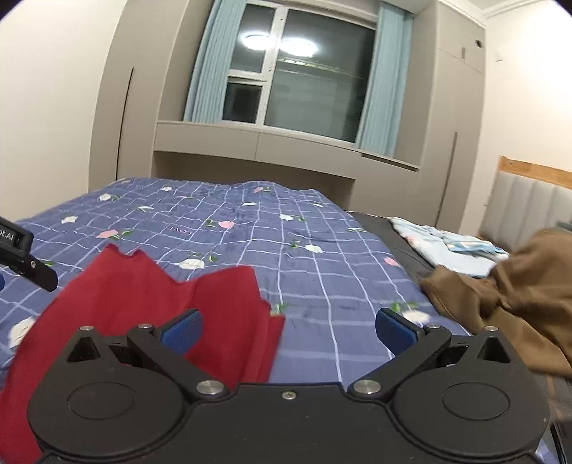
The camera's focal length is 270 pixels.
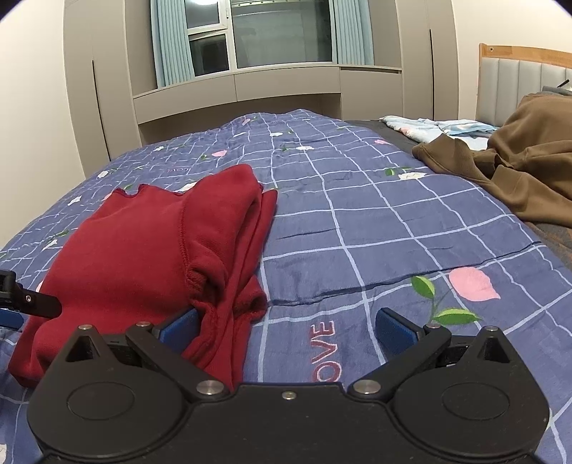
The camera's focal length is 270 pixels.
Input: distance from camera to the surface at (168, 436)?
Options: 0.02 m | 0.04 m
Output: 0.04 m
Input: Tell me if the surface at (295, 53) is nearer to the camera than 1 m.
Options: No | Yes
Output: No
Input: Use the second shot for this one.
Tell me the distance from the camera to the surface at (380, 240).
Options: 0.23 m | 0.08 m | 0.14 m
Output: 0.23 m
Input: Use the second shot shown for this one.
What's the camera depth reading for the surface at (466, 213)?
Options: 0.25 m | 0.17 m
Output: 0.25 m
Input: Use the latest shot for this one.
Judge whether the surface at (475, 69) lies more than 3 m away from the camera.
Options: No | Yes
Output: No
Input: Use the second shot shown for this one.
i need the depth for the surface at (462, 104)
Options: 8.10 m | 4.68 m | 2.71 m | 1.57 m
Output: 1.57 m
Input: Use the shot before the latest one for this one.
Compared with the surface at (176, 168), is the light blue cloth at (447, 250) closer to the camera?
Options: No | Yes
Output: Yes
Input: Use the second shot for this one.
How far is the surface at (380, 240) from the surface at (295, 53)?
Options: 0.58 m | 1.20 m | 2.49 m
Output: 2.49 m
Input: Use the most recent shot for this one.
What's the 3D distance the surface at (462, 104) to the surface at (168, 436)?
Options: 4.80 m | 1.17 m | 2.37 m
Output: 2.37 m
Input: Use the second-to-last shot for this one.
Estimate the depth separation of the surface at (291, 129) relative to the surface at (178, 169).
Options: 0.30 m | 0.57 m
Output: 0.57 m
